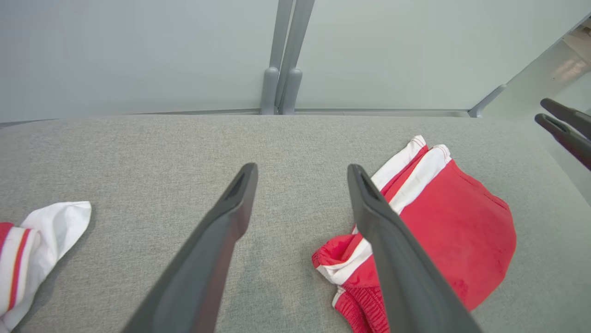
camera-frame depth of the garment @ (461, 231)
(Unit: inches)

10.7

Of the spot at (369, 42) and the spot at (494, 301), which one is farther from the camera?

spot at (369, 42)

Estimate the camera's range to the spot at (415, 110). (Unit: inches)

37.3

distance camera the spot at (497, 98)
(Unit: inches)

39.3

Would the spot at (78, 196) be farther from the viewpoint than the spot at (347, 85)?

No.

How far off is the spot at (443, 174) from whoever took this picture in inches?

13.4

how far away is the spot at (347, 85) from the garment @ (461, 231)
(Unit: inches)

22.1

